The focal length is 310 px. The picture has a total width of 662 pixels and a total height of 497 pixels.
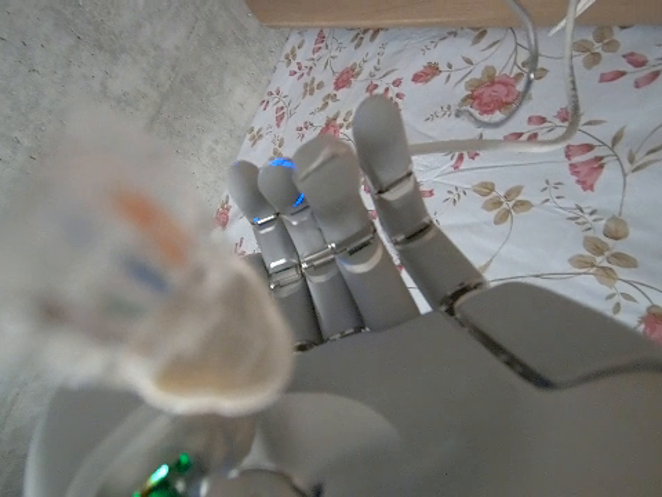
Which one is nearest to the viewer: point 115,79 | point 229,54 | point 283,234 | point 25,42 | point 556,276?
point 283,234

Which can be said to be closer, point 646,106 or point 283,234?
point 283,234

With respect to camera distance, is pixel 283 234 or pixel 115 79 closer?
pixel 283 234

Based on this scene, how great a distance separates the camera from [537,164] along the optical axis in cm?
41.4

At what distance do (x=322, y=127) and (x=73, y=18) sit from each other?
0.52 meters

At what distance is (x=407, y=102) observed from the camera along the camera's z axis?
554 millimetres

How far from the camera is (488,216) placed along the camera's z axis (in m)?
0.42

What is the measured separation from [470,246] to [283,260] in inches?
14.11

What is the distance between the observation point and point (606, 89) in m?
0.40

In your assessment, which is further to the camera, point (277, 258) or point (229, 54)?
point (229, 54)

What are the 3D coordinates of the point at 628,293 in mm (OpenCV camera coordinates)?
(277, 40, 331)

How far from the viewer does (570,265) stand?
36.1 centimetres

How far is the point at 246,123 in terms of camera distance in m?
0.87

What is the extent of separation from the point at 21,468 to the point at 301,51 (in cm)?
132.9

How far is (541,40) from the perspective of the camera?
462mm

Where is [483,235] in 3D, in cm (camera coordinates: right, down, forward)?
(18.8, -1.4, 41.7)

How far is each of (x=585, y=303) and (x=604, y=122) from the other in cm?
19.2

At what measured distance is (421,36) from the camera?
579 millimetres

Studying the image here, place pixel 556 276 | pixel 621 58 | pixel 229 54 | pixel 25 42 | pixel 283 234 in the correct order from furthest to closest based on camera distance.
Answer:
pixel 229 54
pixel 25 42
pixel 621 58
pixel 556 276
pixel 283 234

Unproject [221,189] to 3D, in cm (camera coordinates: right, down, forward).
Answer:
(-33.6, -16.3, 89.6)

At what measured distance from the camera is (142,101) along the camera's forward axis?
26.65 inches

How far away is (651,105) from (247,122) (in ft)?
2.57
